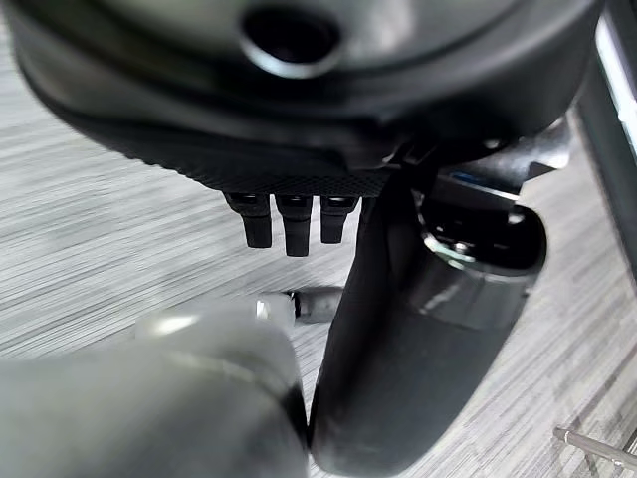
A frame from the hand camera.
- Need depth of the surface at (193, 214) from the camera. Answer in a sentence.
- The depth of the surface at (193, 214) is 526mm.
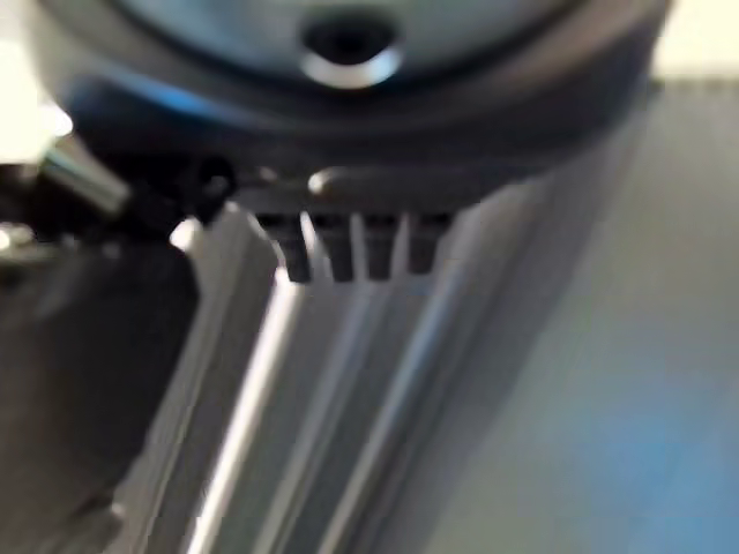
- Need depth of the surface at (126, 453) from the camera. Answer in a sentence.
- The depth of the surface at (126, 453) is 78mm.
